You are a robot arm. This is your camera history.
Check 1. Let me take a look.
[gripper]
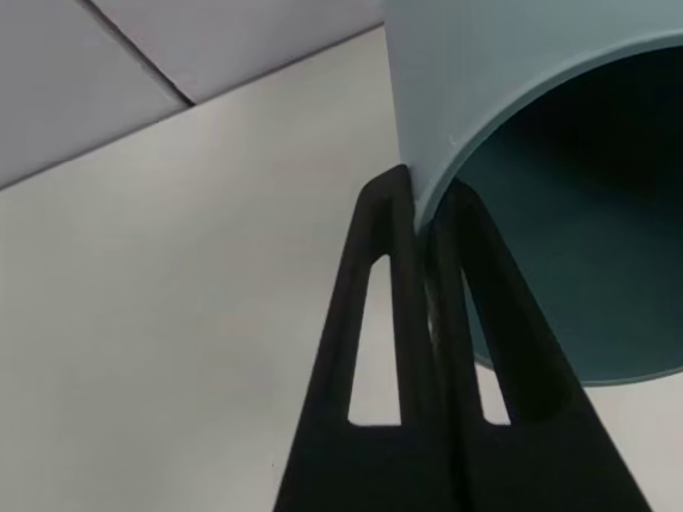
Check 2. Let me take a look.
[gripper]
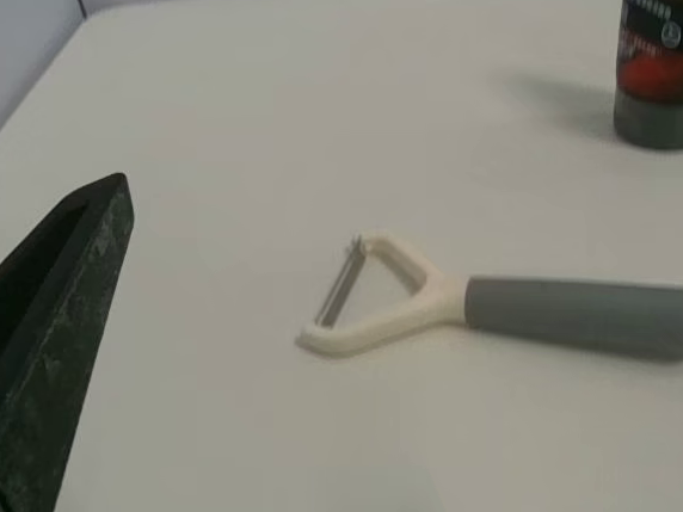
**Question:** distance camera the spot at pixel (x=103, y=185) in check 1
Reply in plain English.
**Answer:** The spot at pixel (x=103, y=185) in check 1 sits about 31 cm away.

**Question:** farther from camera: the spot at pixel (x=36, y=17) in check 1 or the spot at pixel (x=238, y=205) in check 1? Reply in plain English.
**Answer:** The spot at pixel (x=238, y=205) in check 1, by depth.

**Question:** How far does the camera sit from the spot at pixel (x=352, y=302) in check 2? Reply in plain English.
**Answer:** Depth: 31 cm.

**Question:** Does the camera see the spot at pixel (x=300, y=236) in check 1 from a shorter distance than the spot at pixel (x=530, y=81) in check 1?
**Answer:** no

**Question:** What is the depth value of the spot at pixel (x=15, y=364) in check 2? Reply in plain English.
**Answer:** Roughly 8 cm from the viewpoint.

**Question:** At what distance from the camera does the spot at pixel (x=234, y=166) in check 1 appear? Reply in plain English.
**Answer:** That's 30 cm.

